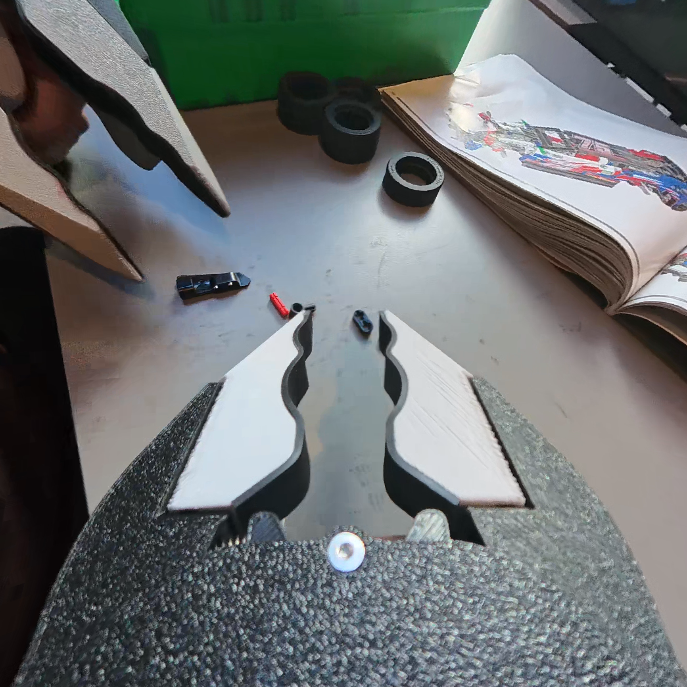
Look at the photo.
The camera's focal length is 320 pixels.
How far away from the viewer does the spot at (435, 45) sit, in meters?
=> The depth is 0.283 m.
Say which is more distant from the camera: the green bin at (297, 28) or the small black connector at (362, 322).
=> Looks like the green bin.
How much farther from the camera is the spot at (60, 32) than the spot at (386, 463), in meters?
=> By about 0.048 m.
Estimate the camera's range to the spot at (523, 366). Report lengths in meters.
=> The spot at (523, 366) sits about 0.190 m away.
